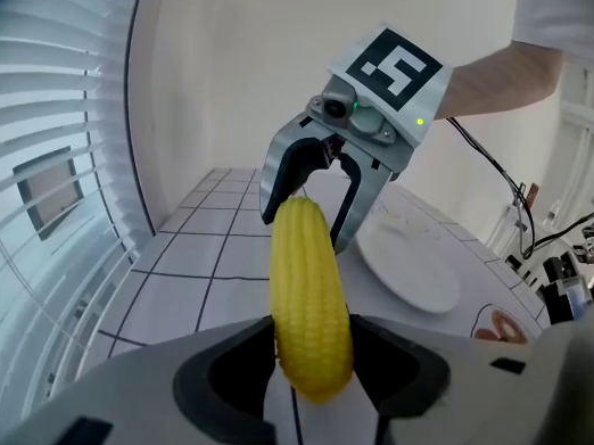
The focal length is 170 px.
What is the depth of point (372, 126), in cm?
11.8
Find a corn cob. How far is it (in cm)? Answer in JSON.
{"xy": [310, 313], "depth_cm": 8.4}
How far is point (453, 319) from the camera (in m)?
0.13
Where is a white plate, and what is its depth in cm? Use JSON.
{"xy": [393, 245], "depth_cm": 22.7}
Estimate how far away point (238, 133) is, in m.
0.39
